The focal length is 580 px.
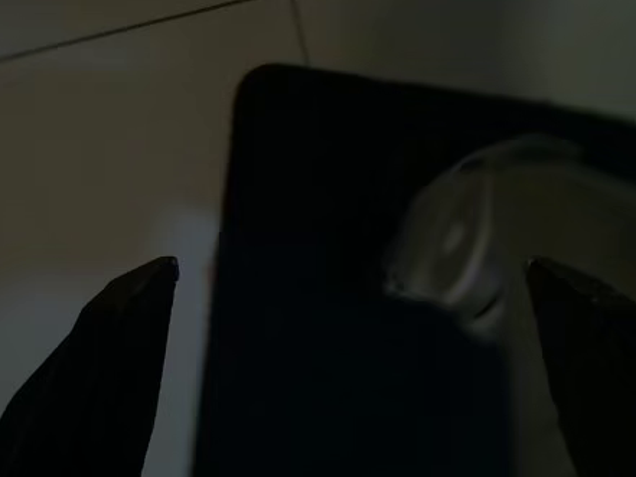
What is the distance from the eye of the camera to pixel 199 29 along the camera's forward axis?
54.4cm

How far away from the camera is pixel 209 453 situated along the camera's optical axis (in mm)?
642

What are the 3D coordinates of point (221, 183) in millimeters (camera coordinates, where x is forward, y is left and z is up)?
(573, 97, 55)

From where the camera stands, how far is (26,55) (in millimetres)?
534

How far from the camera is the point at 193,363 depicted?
614mm

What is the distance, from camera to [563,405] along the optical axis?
9.9cm

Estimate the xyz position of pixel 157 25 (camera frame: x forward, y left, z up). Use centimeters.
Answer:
(53.7, 15.4, 20.5)

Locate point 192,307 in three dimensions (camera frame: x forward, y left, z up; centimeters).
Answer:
(59.9, 13.0, -7.2)

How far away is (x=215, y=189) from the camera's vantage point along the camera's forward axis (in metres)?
0.573

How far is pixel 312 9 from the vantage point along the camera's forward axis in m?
0.553

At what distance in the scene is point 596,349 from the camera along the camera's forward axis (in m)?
0.088

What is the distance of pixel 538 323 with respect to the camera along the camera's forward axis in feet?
0.366
